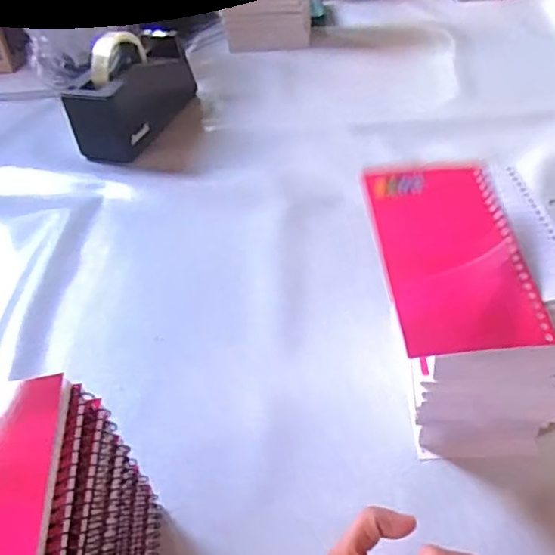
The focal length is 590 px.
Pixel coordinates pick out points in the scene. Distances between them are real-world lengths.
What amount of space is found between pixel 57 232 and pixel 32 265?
0.168 ft

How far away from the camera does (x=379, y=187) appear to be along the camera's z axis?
0.357 metres

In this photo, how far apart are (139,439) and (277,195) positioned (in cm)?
32.0

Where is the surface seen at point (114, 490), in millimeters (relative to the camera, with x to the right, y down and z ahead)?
(-86, 113, 311)

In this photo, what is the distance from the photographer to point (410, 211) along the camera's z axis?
1.142 feet

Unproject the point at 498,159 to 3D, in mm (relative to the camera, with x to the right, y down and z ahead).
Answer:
(237, -126, 631)

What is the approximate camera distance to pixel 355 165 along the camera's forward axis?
653mm

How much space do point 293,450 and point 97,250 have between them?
0.308 metres

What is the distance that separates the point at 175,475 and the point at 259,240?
0.867 feet

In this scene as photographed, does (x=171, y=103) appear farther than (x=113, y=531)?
Yes

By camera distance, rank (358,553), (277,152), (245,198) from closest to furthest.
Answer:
(358,553), (245,198), (277,152)

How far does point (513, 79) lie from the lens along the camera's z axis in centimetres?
78.0

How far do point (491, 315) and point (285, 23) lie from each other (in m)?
0.720

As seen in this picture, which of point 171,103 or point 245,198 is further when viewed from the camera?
point 171,103

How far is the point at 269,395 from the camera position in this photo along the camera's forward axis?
0.454 metres

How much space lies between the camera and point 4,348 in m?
0.522

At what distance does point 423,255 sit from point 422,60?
61.4 cm

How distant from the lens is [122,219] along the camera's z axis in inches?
25.04

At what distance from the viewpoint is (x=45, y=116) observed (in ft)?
2.809

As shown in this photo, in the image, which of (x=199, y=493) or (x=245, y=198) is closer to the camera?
(x=199, y=493)

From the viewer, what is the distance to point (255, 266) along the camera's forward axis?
0.570 meters

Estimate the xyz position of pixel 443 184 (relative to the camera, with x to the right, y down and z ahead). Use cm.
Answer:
(10.3, -5.8, 36.6)

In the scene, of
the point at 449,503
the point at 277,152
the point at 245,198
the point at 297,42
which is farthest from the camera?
the point at 297,42
